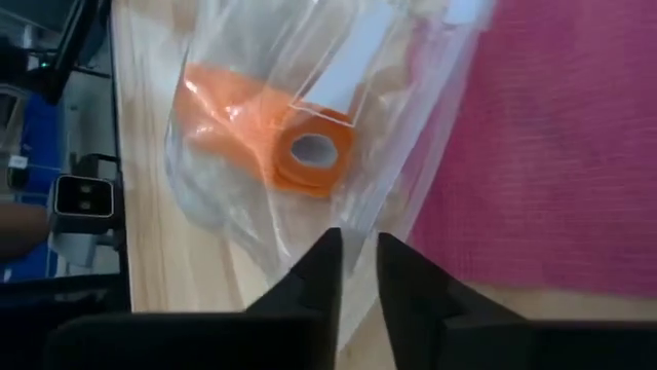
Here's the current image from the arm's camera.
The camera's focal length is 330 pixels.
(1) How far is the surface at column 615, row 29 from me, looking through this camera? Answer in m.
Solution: 0.093 meters.
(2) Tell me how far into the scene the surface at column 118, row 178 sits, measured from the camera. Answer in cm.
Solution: 34.1 centimeters.
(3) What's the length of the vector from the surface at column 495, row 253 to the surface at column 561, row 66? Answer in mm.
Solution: 61 millimeters.
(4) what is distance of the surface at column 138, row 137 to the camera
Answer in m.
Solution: 0.324 meters.
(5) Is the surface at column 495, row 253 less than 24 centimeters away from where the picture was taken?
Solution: Yes.
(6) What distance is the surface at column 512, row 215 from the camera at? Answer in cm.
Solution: 10.2 centimeters.
